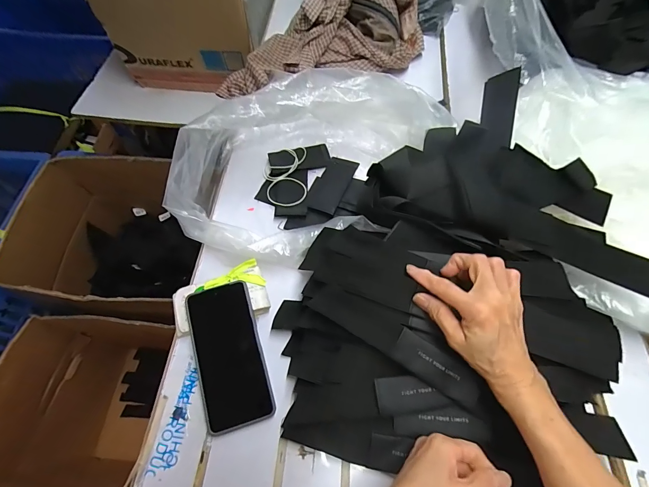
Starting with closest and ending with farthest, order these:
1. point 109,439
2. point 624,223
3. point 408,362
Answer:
point 408,362 < point 624,223 < point 109,439

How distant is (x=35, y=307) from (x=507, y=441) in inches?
46.96

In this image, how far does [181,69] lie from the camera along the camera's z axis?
70.5 cm

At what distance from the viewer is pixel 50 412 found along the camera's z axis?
80.1cm

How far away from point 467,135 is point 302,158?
0.843 feet

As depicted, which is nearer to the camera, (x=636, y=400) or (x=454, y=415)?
(x=454, y=415)

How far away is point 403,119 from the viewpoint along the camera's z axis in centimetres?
49.0

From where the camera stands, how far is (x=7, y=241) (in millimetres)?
768

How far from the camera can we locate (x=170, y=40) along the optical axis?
2.163ft

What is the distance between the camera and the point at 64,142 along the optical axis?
100.0 centimetres

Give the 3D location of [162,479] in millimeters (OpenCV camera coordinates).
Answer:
(-177, 257, 349)

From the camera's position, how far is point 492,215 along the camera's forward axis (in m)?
0.41

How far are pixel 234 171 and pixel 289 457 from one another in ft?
1.38

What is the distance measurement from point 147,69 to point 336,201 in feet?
1.84

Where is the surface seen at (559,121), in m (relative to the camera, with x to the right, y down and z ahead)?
(0.301, -0.157, 0.411)

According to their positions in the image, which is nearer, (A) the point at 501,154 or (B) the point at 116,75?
(A) the point at 501,154

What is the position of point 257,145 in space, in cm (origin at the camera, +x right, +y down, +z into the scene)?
(-11.7, -17.3, 56.3)

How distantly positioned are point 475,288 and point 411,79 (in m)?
0.50

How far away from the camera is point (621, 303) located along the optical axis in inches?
14.58

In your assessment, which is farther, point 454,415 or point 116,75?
point 116,75

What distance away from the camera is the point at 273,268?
1.415 ft

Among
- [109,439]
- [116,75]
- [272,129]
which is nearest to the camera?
[272,129]

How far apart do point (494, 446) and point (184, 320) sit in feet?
1.25
